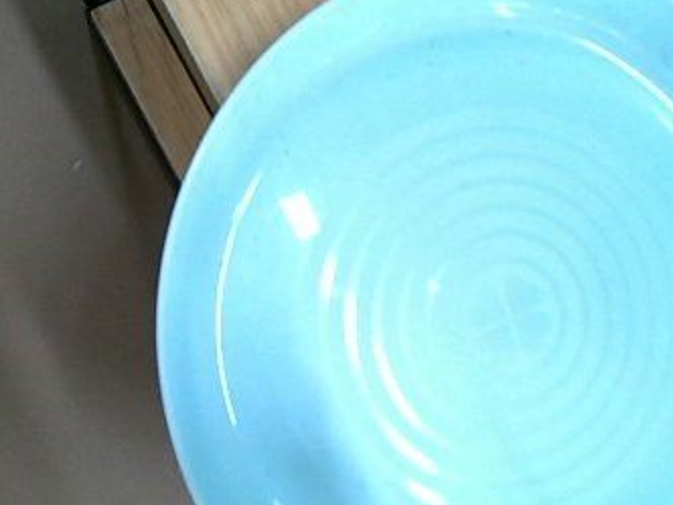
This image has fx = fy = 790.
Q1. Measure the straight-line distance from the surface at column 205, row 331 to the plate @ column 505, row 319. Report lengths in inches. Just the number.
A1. 3.1

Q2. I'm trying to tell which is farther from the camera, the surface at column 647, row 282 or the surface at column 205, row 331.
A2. surface at column 647, row 282

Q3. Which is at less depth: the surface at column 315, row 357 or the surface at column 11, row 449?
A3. surface at column 315, row 357

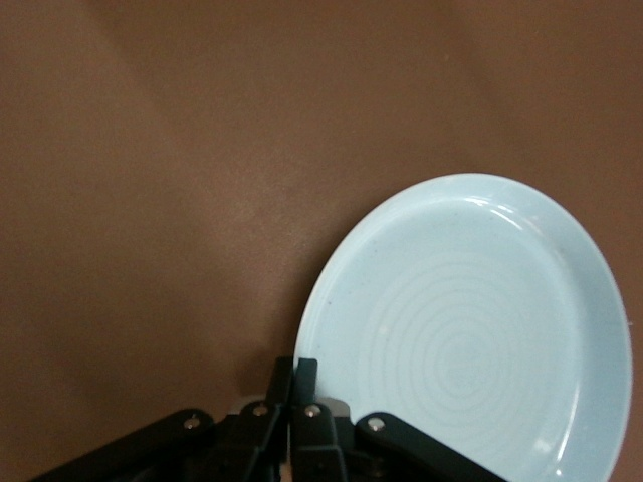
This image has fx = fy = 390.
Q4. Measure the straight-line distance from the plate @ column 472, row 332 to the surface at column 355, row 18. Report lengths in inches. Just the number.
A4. 6.8

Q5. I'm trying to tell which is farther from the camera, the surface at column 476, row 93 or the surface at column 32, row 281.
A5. surface at column 476, row 93

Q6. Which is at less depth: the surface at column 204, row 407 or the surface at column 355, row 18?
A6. surface at column 204, row 407

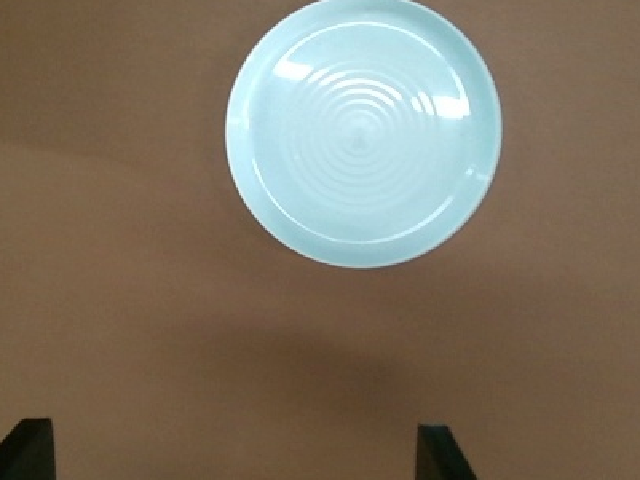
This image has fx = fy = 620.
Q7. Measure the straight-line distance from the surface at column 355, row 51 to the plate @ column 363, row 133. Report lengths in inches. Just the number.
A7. 2.2

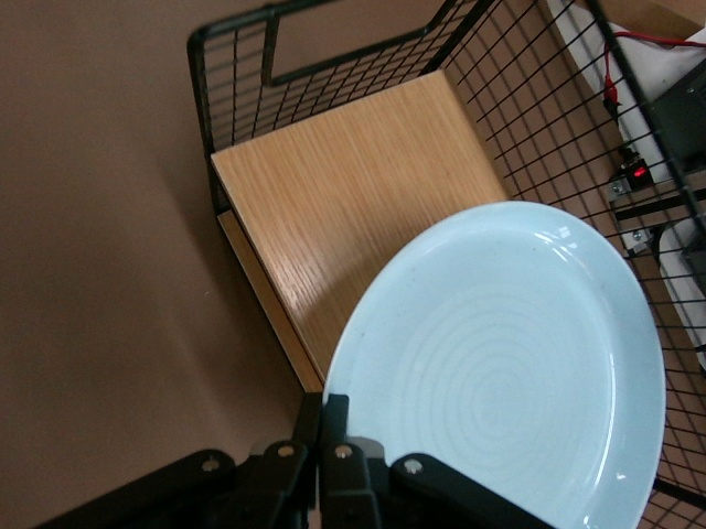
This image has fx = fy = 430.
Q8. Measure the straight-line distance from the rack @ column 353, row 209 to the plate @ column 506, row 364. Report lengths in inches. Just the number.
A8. 4.6

